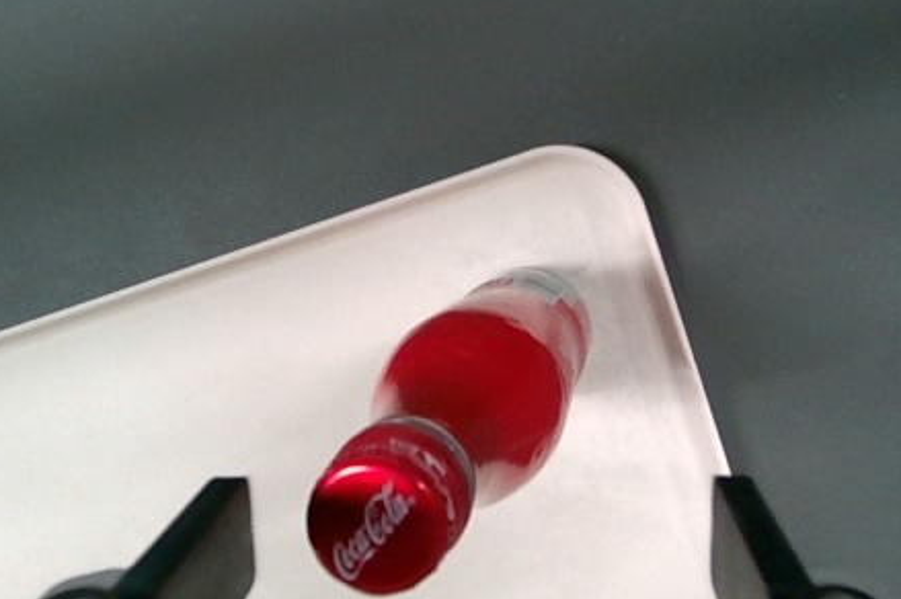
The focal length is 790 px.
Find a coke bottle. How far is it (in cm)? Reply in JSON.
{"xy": [475, 390], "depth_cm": 18.8}
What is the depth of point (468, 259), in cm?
32.0
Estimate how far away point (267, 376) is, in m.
0.331
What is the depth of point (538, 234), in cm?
31.6
